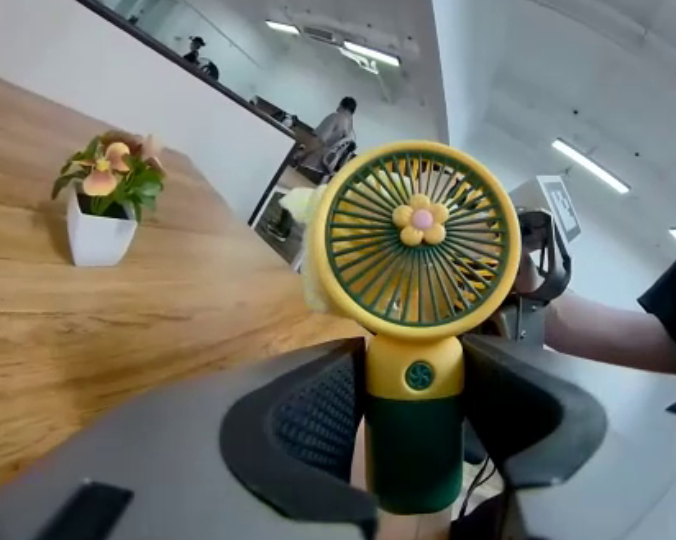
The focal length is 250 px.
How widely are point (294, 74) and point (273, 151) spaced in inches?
214.40

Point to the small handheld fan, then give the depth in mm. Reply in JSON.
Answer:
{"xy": [415, 233], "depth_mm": 82}

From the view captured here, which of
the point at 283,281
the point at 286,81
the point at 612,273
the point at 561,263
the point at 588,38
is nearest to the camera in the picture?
the point at 561,263

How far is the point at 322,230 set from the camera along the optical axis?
0.085 m

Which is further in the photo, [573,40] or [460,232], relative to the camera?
[573,40]

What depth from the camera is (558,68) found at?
1507 mm

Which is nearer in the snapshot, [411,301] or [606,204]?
[411,301]

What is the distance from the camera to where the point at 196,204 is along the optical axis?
53.6 cm

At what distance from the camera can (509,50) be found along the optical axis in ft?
5.915

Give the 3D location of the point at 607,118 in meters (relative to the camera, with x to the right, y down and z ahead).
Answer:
(3.280, -1.787, 1.523)

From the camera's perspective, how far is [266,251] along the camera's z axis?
569 mm

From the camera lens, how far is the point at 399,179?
8.4 centimetres

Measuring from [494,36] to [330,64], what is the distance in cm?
384.8

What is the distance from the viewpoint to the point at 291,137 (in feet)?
3.395

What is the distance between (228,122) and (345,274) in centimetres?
94.4

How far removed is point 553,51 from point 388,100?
3.173 m

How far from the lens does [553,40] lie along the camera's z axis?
1.246 meters

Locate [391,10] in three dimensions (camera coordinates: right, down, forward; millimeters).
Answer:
(503, -3662, 2335)
